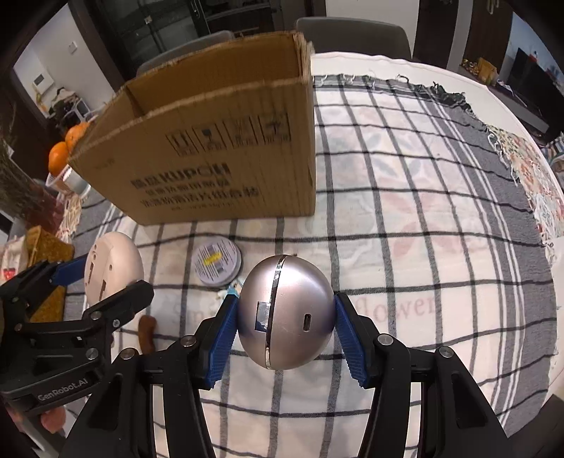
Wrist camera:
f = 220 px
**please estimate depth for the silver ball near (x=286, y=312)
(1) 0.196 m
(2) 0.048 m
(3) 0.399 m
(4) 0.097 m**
4

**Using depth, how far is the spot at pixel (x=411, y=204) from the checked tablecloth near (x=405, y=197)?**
0.011 m.

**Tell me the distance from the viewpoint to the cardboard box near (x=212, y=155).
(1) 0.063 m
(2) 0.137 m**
2

